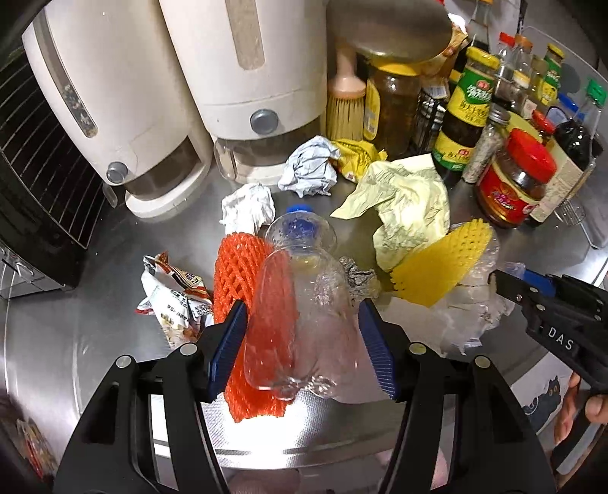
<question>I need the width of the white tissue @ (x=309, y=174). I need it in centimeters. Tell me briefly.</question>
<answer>Measured across, the white tissue @ (x=309, y=174) comes to 5.2 cm.</answer>
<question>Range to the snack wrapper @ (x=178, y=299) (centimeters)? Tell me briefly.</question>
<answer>The snack wrapper @ (x=178, y=299) has a depth from the camera of 15.6 cm.</answer>
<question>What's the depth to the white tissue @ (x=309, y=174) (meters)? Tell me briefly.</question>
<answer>From the viewpoint of this photo, the white tissue @ (x=309, y=174) is 0.216 m away.</answer>
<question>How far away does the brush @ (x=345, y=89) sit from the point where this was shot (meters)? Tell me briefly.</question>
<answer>Relative to the camera, the brush @ (x=345, y=89) sits at a depth of 0.215 m.</answer>
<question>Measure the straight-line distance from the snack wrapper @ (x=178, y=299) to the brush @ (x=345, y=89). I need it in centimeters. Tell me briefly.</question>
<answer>The distance from the snack wrapper @ (x=178, y=299) to the brush @ (x=345, y=89) is 26.7 cm.</answer>
